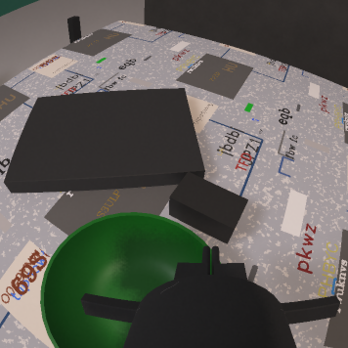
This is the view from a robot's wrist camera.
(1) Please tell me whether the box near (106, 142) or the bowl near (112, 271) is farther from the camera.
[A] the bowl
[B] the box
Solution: [B]
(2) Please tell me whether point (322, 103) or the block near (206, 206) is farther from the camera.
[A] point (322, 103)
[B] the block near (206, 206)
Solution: [A]
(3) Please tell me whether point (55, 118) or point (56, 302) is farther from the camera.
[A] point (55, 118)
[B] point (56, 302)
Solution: [A]
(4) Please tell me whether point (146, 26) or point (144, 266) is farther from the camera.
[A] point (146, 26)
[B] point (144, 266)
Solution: [A]
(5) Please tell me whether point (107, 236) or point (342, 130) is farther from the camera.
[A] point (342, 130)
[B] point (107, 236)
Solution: [A]
